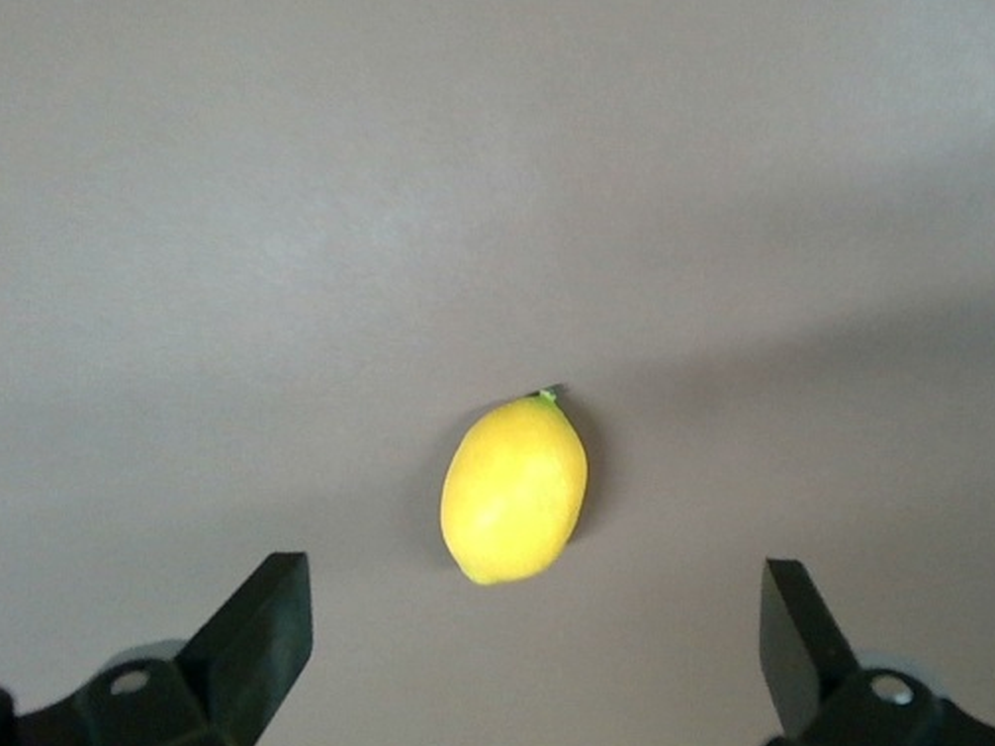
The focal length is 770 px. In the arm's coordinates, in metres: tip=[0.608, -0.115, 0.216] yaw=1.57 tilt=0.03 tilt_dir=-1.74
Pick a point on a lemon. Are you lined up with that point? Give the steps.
Lemon: pixel (515, 481)
Spot straight below the gripper: (579, 401)
Error right in the picture: about -0.025 m
Error up in the picture: about -0.024 m
Picture right, in the arm's axes = (cos(yaw), sin(yaw)) = (cos(1.57), sin(1.57)) = (0.001, 1.000)
Picture up, in the arm's axes = (-sin(yaw), cos(yaw)) = (-1.000, 0.001)
Move = error right * picture right + error up * picture up = -0.025 * (0.001, 1.000) + (-0.024) * (-1.000, 0.001) = (0.024, -0.025) m
Goal = tip + move = (0.608, -0.115) + (0.024, -0.025) = (0.632, -0.140) m
Length of the move = sqrt(0.024^2 + (-0.025)^2) = 0.035 m
Lined up (within 0.02 m)? 0.035 >= 0.02, so no
